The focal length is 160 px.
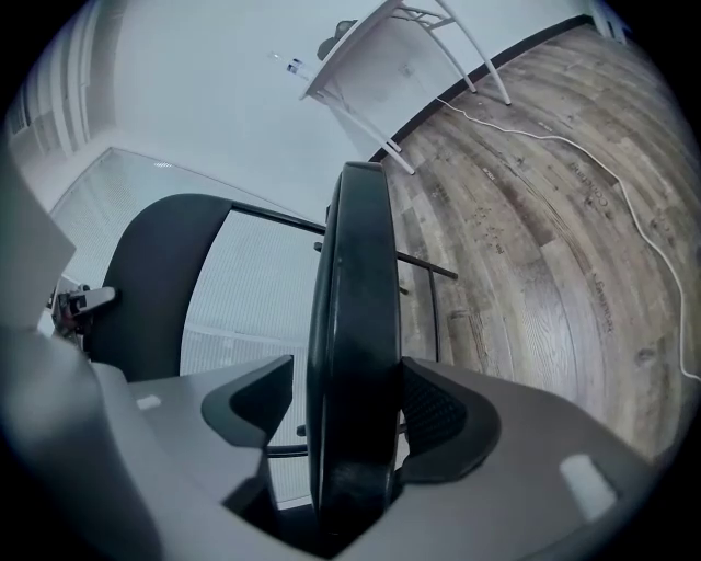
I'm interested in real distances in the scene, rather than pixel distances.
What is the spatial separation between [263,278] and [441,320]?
1.057 metres

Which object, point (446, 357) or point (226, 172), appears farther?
point (226, 172)

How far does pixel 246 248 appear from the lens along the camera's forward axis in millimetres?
1040

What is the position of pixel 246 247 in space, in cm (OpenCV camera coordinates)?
(-70.0, -21.8, 104.1)

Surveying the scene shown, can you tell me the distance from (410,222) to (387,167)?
2.130 ft

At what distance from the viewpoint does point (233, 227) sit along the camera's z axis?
3.347 ft

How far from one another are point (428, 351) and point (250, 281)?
1070mm

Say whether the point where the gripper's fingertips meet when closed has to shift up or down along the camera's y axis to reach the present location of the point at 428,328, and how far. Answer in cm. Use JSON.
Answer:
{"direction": "down", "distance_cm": 15.0}

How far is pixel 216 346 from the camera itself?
726 millimetres

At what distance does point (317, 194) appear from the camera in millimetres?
1551

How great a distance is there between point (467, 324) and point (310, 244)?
1.255 m

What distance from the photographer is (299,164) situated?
125.2 centimetres

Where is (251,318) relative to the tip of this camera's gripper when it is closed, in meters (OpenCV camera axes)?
(-0.578, 0.193, 0.804)

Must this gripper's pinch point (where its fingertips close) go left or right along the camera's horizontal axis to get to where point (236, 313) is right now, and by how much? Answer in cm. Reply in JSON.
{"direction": "left", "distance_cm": 65.2}

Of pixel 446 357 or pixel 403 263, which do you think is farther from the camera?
pixel 403 263

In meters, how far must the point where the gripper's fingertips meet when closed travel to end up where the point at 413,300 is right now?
0.672

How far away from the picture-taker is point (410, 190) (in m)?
0.897

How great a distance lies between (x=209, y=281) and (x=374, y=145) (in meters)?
1.544

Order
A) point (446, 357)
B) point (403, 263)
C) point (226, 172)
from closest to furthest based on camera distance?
point (446, 357) < point (403, 263) < point (226, 172)

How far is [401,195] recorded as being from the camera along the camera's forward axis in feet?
3.105

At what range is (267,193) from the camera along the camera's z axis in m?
1.284

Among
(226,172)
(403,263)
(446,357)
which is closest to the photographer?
(446,357)

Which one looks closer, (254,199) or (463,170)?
(463,170)

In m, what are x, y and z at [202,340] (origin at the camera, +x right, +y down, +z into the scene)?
(-0.791, 0.339, 0.694)

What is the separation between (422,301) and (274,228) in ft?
3.866

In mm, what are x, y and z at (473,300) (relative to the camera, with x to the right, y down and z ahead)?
(456, 81, 503)

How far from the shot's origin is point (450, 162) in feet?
2.259
